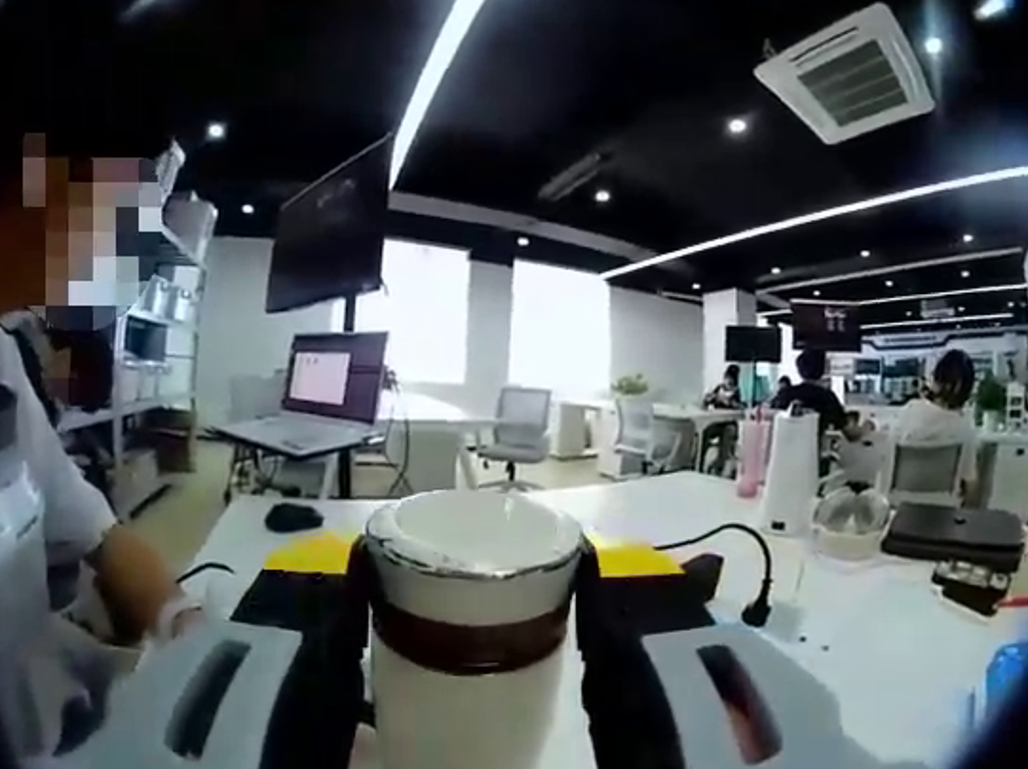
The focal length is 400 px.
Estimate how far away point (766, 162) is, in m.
2.304
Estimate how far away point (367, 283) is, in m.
0.764
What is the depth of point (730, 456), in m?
3.179
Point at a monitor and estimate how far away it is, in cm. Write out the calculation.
Pixel: (335, 371)
Opposite edges: (328, 417), (341, 334)
Size in pixels = sqrt((341 - 328)**2 + (417 - 334)**2) = 84 px
Actual size ~ 20.9 cm
Depth = focal length * actual size / size in pixels = 400 * 20.9 / 84 = 99.5 cm
